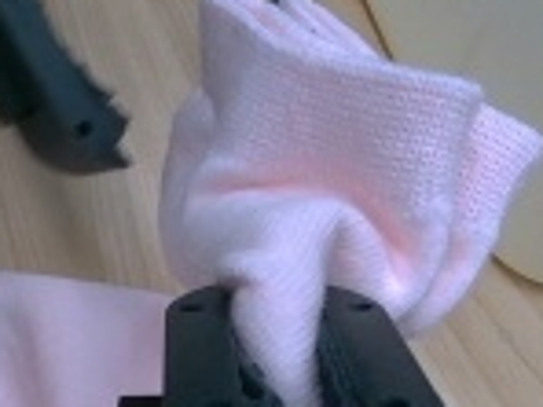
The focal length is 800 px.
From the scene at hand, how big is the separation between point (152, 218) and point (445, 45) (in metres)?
0.10

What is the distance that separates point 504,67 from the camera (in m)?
0.22

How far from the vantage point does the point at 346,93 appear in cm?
10.0

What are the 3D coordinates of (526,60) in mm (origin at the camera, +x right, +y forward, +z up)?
(64, 214, 36)

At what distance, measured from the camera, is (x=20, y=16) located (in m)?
0.15

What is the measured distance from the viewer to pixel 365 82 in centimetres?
9.9

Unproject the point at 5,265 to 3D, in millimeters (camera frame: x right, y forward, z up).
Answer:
(-66, 194, -15)

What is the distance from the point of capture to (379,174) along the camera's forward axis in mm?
102

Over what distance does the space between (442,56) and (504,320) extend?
0.08 metres

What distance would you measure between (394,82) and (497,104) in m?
0.14

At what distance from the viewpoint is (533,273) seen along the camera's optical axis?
0.23 metres

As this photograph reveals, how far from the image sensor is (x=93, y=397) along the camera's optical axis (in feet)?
0.56

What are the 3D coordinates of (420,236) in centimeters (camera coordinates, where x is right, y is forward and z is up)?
(1.9, 10.4, -0.4)

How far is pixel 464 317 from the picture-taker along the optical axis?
0.23 m

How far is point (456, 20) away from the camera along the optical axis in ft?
0.80

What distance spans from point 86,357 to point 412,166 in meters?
0.10
